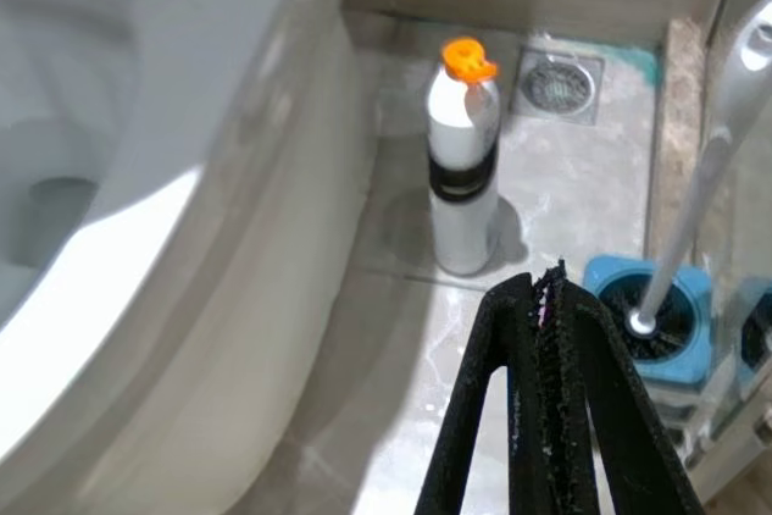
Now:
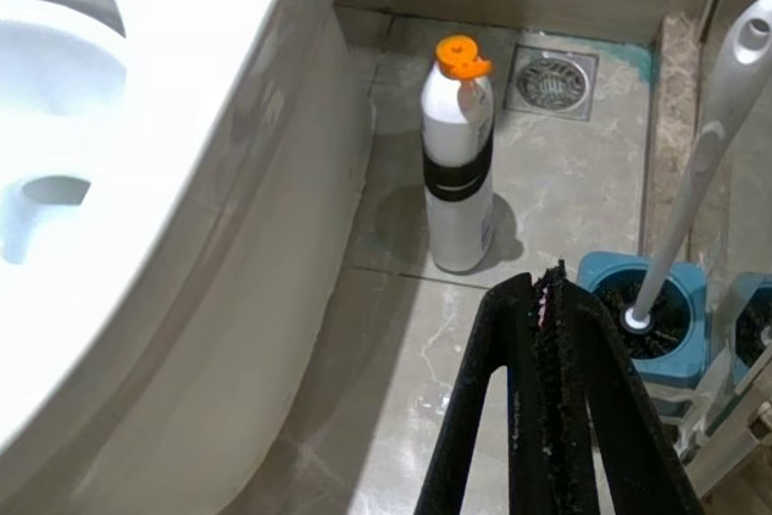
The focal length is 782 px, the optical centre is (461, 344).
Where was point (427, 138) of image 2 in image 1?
[433, 141]
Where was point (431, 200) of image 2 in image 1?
[436, 203]
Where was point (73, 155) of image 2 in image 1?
[78, 157]
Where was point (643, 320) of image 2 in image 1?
[648, 324]
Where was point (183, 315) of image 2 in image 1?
[189, 317]
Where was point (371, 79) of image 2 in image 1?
[377, 82]
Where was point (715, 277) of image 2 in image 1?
[720, 281]
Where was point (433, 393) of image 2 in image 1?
[436, 395]
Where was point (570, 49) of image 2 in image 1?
[576, 53]
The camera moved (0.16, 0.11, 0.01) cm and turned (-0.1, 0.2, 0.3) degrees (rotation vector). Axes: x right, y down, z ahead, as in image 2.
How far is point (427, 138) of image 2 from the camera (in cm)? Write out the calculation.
Match in image 1: (433, 141)
Lens distortion: small
Corrected for the turn = (433, 141) rotated by (0.1, -0.2, -0.3) degrees = (429, 140)
Parallax in x = 429 - 427 = 2 px, too small to triangulate
Depth by eye ≈ 62.7 cm
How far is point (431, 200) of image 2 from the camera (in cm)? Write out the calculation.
Match in image 1: (436, 203)
Lens distortion: small
Corrected for the turn = (436, 203) rotated by (0.1, -0.2, -0.3) degrees = (433, 202)
Parallax in x = 433 - 431 = 2 px, too small to triangulate
Depth by eye ≈ 69.3 cm
